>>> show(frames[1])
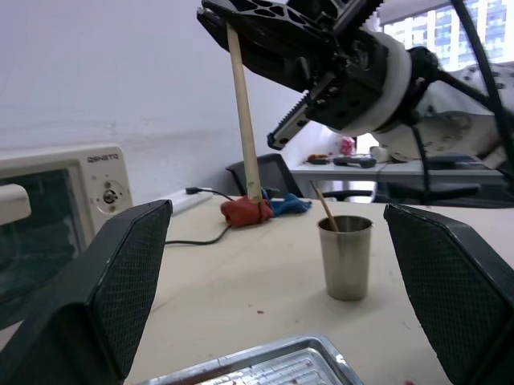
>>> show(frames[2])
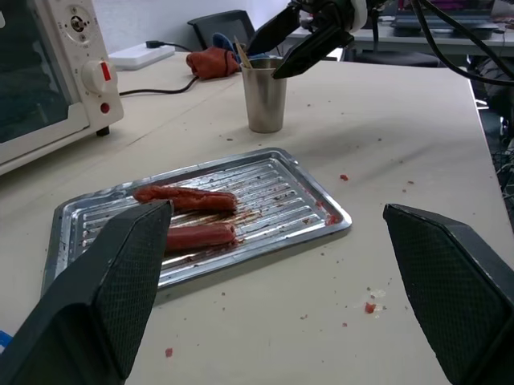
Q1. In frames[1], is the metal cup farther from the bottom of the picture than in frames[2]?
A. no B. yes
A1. A.

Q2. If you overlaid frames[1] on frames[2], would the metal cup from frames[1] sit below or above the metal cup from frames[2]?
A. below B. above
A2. A.

